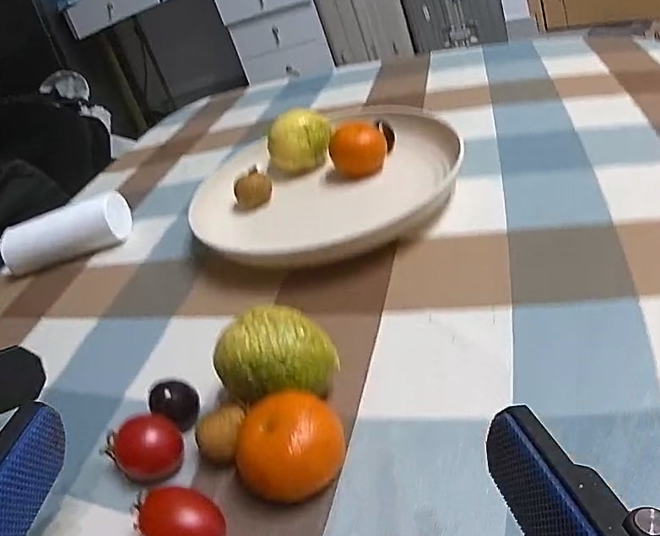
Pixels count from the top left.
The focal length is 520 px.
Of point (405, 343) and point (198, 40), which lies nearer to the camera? Point (405, 343).
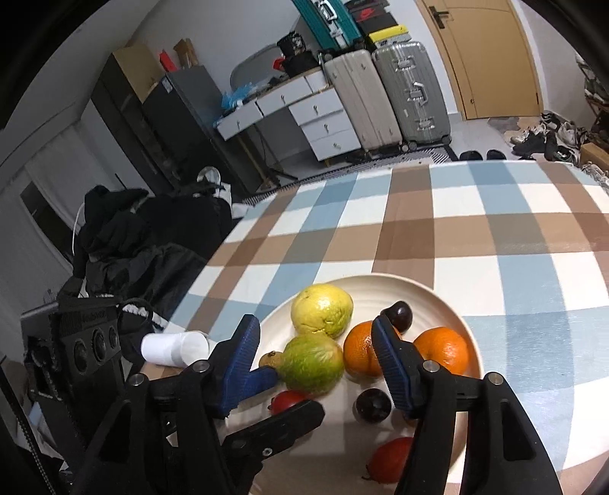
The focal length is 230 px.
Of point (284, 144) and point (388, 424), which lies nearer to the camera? Point (388, 424).
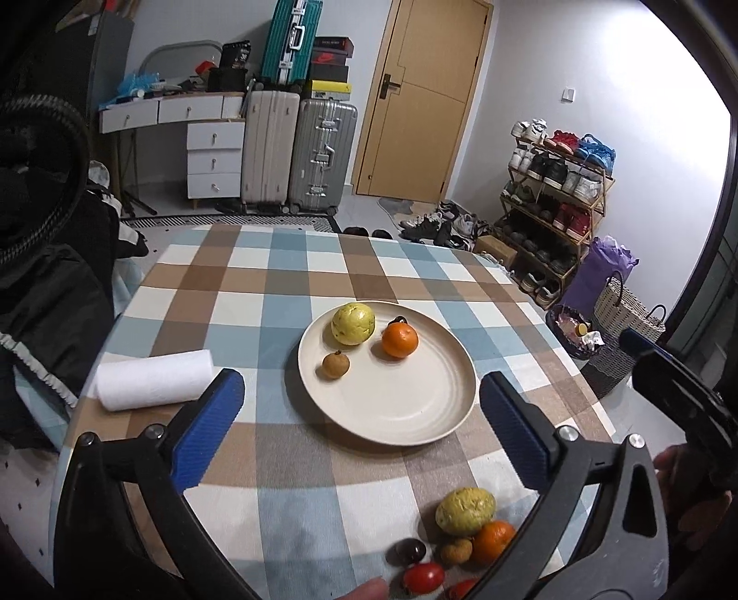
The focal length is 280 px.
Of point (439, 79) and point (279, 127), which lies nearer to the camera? Point (279, 127).
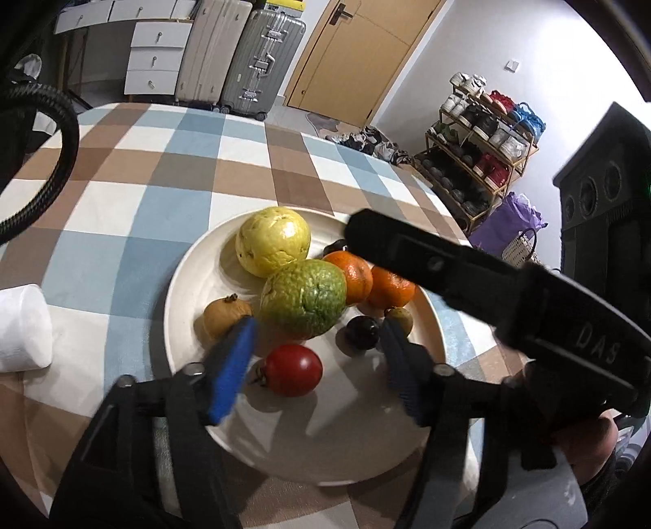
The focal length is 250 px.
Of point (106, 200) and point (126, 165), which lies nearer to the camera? Point (106, 200).
